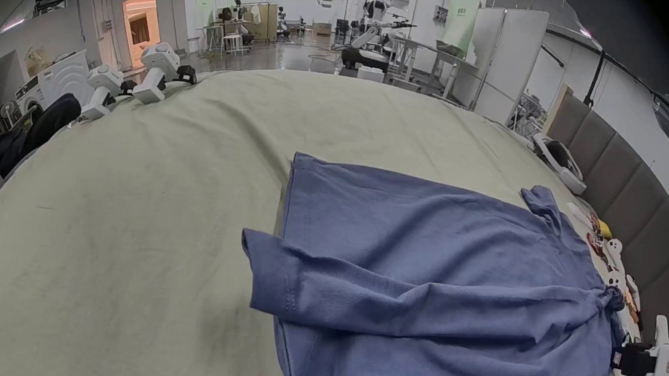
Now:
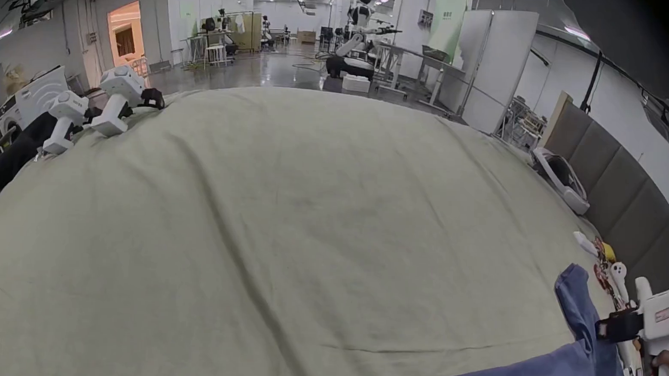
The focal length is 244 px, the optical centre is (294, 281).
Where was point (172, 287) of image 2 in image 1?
[227, 186]
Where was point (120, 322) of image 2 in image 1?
[181, 209]
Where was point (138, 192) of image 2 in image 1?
[189, 134]
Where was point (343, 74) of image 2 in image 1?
[358, 65]
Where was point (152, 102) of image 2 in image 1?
[186, 78]
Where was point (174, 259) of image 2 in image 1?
[228, 171]
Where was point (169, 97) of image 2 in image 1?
[201, 75]
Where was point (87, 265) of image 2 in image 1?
[147, 179]
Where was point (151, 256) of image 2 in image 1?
[208, 170]
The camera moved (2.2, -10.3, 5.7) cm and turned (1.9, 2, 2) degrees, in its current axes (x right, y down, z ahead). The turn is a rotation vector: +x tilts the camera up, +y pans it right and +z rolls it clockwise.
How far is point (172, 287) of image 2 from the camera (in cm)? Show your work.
In image 1: (227, 186)
Lens distortion: too large to triangulate
Depth ≈ 20.4 cm
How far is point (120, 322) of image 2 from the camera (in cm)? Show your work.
In image 1: (181, 209)
Lens distortion: too large to triangulate
Depth ≈ 18.0 cm
